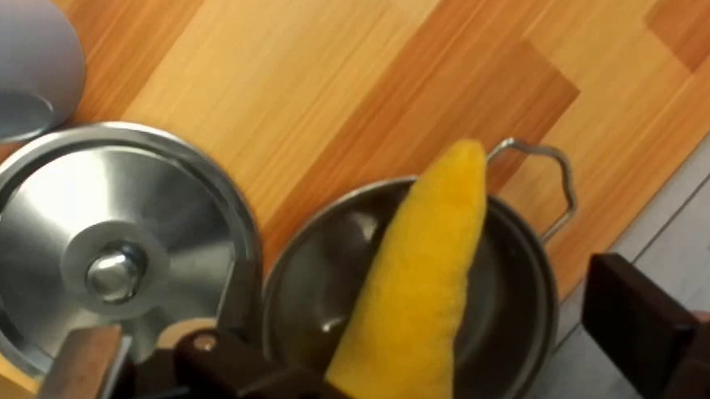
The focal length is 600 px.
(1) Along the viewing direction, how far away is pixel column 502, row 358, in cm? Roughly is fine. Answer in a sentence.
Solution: The estimated depth of pixel column 502, row 358 from the camera is 22 cm.
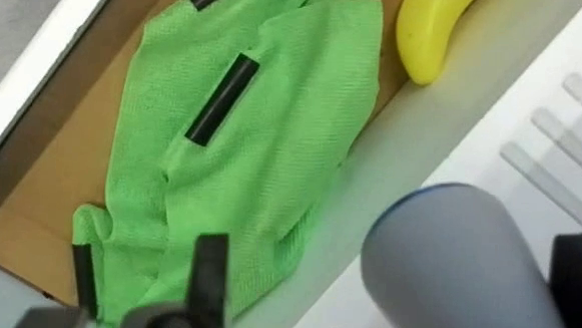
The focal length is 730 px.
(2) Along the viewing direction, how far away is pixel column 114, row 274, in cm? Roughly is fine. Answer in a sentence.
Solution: The estimated depth of pixel column 114, row 274 from the camera is 38 cm.
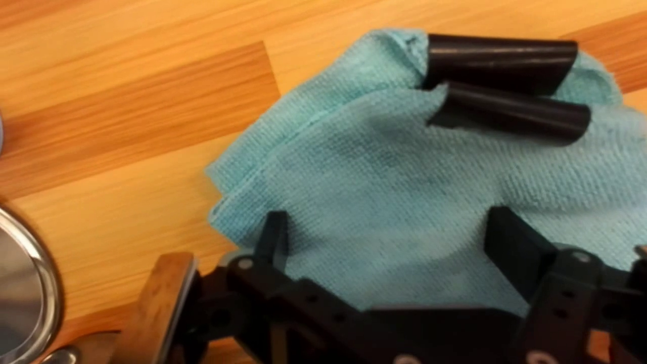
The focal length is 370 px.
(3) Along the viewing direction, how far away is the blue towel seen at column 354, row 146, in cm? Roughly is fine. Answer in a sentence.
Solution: The estimated depth of the blue towel seen at column 354, row 146 from the camera is 14 cm.
